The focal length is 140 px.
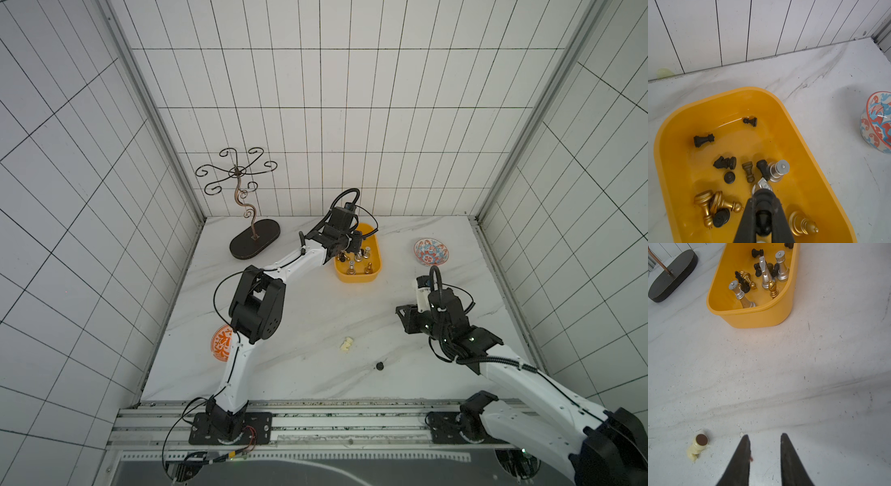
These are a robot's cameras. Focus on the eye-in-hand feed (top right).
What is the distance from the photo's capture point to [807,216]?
0.21 metres

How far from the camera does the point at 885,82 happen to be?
38.4cm

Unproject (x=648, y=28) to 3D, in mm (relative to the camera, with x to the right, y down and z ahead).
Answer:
(-172, -124, 198)

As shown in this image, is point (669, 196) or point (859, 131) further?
point (859, 131)

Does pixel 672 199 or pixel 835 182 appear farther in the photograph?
pixel 835 182

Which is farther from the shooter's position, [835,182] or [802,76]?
[802,76]

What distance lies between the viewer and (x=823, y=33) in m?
0.38

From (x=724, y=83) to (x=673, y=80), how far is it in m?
0.09

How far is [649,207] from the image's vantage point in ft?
0.57

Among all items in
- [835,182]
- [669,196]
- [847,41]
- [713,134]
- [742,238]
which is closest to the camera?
[742,238]

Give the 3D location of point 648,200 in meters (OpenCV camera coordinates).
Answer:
(-0.156, 0.095, 0.176)

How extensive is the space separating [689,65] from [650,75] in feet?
0.23

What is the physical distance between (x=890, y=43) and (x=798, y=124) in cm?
44.6

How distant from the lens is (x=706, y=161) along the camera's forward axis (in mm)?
207

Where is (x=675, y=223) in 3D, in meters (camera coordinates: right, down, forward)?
(-0.084, 0.086, 0.124)

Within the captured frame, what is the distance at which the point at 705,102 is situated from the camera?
184 mm

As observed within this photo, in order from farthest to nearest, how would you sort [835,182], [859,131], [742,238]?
[859,131], [835,182], [742,238]

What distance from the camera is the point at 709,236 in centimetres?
17.4

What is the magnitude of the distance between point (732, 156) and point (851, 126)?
24.2cm

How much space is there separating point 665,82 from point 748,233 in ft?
0.88

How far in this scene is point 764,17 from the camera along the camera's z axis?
0.879ft

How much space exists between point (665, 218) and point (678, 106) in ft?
0.49

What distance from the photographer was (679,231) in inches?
4.90
